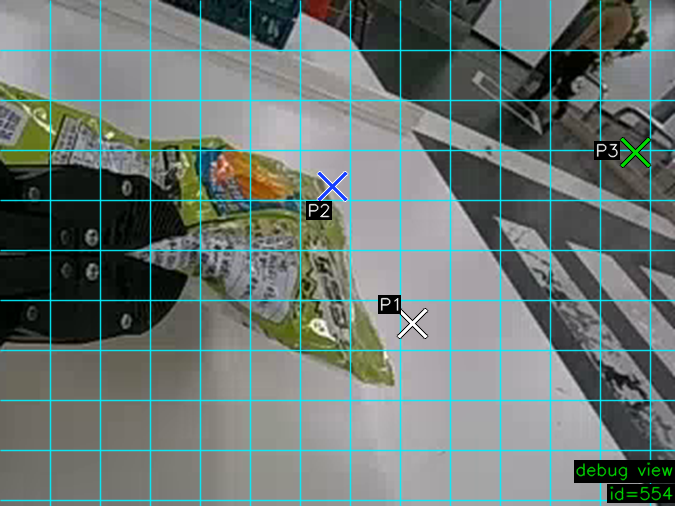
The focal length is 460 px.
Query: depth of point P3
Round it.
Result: About 7.1 m
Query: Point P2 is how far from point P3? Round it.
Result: About 8.2 m
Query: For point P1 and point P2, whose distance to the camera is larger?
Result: Point P2
